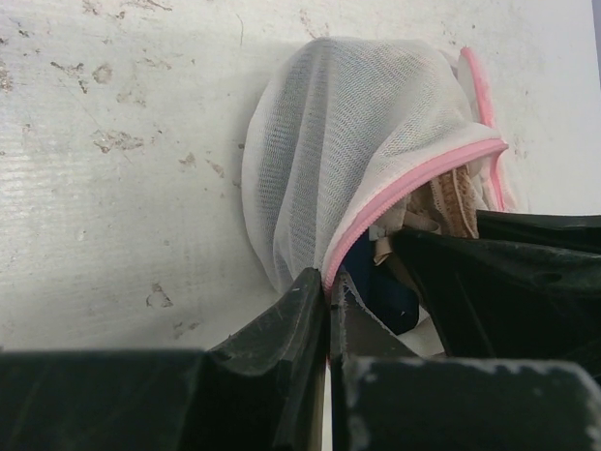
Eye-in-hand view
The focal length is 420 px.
Give the depth of pixel (x=270, y=68) relative to the camera. Measure in mm. Leave out the unit.

261

please estimate depth for pixel (x=71, y=335)
Measure in mm. Leave out the unit.

197

How far into the scene is pixel (x=341, y=89), counting from the camera, in mm? Leave out the unit.

173

Camera-to-pixel (x=83, y=87) range, in mm? Leave out the unit.

205

Depth to pixel (x=436, y=255), please. Measure in mm. Leave out the unit.

172

Is distance camera to pixel (x=262, y=117) smaller than 500 millimeters? Reply YES or NO.

YES

Estimate the distance between the camera and pixel (x=187, y=193). Measure in mm. Leave out the unit.

229

